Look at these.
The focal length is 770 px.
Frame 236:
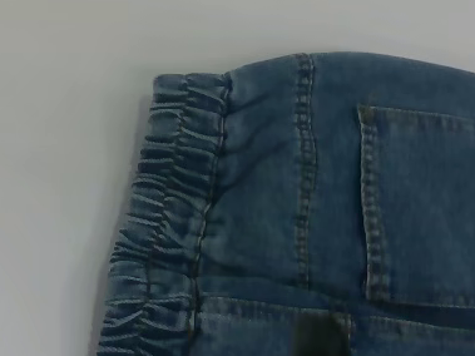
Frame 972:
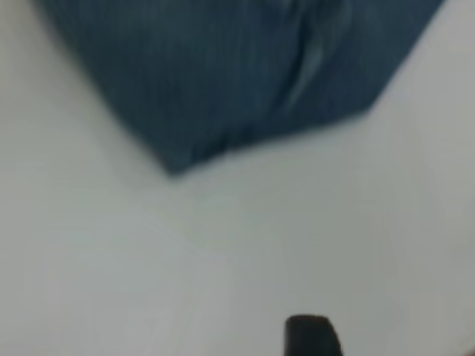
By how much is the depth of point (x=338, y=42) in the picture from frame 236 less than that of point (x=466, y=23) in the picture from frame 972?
3.6 inches.
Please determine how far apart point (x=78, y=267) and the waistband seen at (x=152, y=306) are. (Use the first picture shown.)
1.8 inches.
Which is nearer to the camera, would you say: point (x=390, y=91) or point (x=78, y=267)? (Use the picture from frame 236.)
Point (x=78, y=267).
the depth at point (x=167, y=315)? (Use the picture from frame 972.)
19.7 inches.
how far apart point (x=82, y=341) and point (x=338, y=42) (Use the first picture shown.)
9.9 inches.
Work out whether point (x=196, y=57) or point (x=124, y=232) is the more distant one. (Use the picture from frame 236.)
Point (x=196, y=57).
